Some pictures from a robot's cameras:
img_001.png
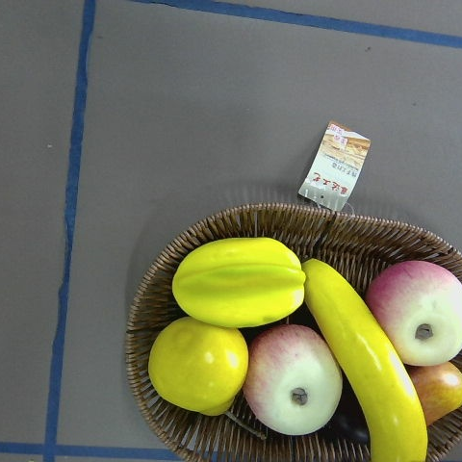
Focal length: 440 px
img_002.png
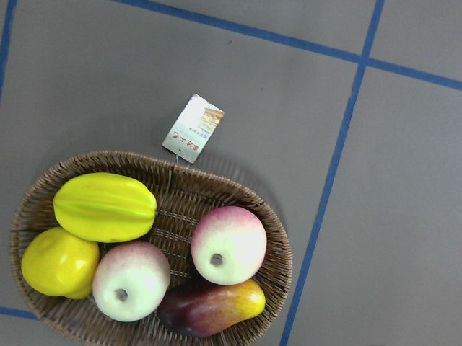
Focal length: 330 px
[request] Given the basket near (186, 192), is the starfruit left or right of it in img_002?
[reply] left
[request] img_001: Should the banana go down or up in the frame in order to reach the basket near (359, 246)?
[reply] up
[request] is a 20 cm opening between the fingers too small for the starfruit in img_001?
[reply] no
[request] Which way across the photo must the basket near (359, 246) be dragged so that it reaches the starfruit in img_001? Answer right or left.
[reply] left
